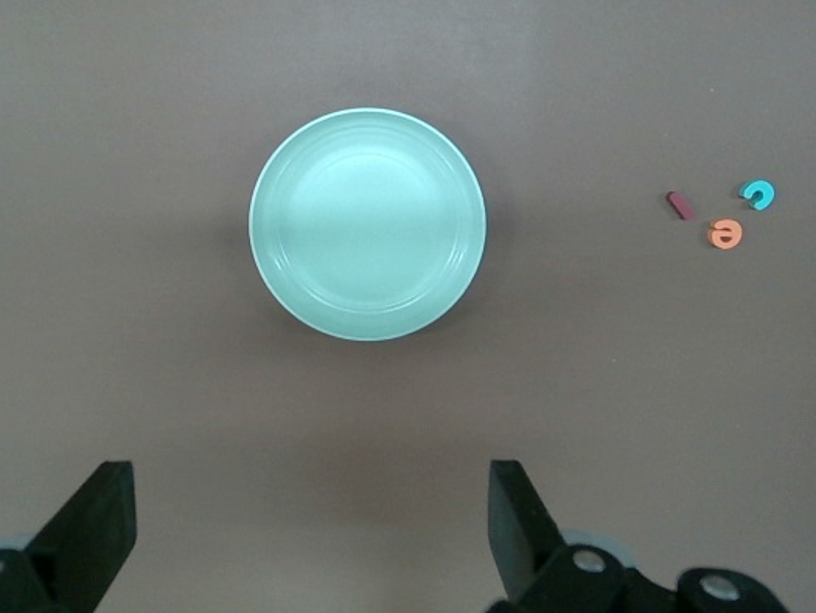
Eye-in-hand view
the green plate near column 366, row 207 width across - 196 mm.
